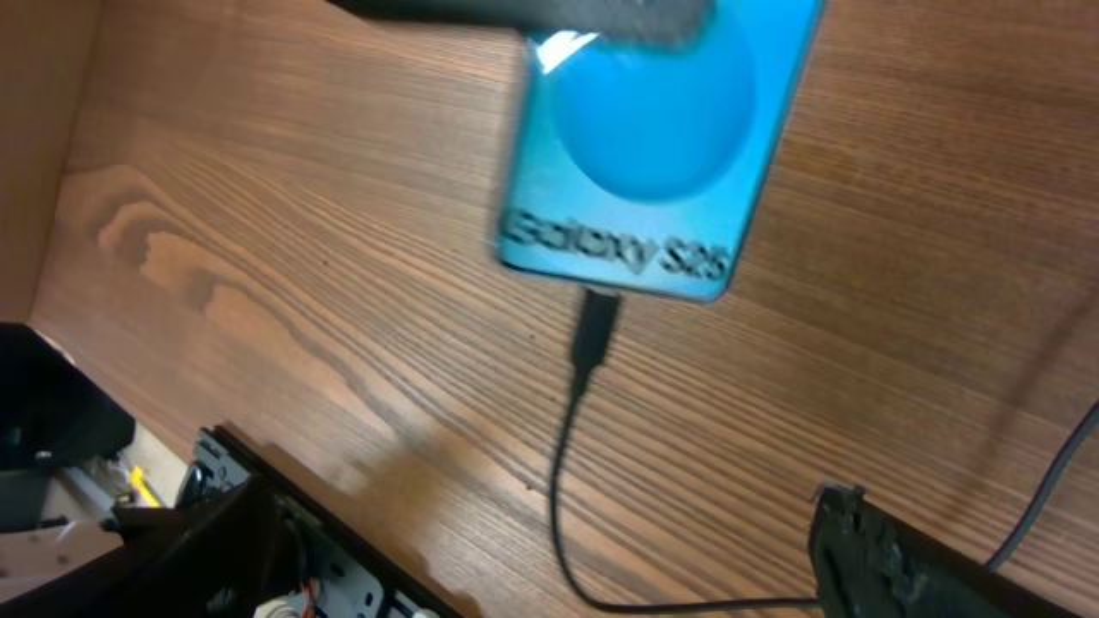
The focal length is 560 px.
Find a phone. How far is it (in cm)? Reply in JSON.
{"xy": [649, 122], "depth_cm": 13.8}
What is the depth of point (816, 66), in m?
0.301
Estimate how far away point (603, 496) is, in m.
0.343
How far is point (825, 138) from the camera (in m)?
0.297
